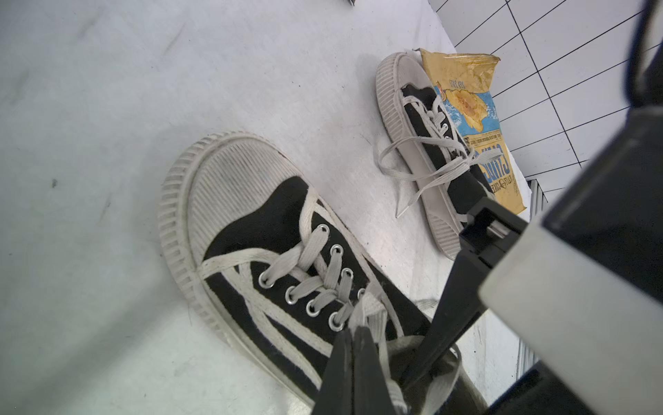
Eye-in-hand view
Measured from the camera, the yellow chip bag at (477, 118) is 39.5 cm away.
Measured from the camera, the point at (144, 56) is 14.2 cm away.
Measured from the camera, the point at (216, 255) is 11.3 cm away.
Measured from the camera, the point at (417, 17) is 38.1 cm away.
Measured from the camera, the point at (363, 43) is 27.9 cm away.
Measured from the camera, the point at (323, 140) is 21.2 cm away.
